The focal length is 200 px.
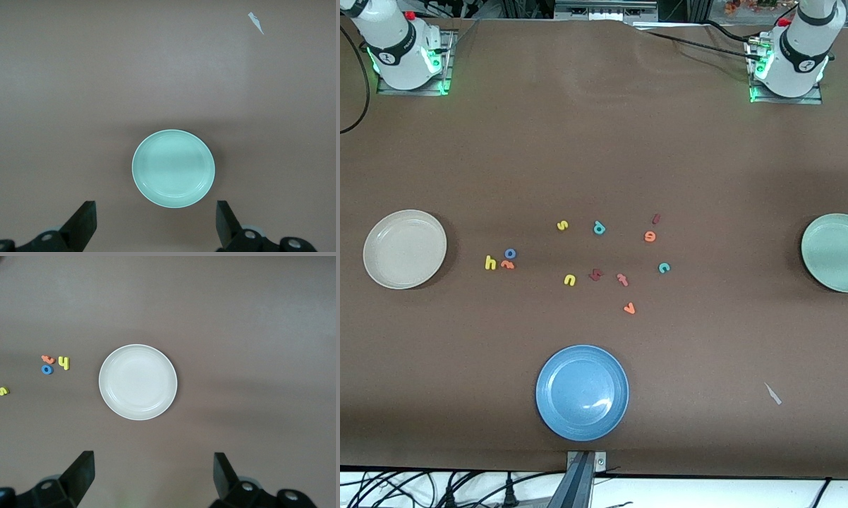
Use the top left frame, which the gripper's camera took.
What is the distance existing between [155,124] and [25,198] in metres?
0.421

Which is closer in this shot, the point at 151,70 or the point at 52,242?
the point at 52,242

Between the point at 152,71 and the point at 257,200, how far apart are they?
0.405 meters

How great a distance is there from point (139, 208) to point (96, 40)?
42.9 cm

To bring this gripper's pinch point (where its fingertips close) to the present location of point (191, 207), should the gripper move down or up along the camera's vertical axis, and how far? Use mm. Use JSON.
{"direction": "down", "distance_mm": 140}

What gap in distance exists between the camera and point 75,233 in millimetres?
118

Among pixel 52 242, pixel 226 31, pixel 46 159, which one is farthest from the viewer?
pixel 46 159

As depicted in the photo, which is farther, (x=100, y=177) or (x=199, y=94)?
(x=100, y=177)

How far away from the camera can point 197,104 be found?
0.474m

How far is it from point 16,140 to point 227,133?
54.1 centimetres

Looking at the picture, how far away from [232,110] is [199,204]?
0.250 m

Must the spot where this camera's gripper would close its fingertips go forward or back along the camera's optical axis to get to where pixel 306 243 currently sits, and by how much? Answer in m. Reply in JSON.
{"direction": "back", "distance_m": 0.070}

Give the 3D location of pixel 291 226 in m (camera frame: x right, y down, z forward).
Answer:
(0.306, 0.247, 0.508)

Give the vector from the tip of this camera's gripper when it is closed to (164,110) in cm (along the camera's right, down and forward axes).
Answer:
(-0.2, -10.4, 31.8)

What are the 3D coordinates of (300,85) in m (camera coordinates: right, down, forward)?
(0.290, -0.094, 0.447)

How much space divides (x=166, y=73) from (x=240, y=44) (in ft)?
0.570

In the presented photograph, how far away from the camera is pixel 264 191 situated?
0.497 m

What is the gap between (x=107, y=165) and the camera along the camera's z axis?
51.9cm

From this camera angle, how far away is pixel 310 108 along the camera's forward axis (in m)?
0.454

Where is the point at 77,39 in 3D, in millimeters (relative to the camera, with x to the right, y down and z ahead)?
(-214, -207, 468)

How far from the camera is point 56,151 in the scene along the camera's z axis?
0.523 m

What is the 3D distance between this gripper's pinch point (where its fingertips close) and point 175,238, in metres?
0.443

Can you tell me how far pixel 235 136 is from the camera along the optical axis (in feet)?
1.573

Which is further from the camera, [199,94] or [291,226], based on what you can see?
[291,226]

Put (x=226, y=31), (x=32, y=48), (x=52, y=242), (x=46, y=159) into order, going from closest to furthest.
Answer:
(x=52, y=242), (x=226, y=31), (x=32, y=48), (x=46, y=159)

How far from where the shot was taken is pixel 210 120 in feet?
1.566

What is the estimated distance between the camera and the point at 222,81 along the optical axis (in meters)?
0.460
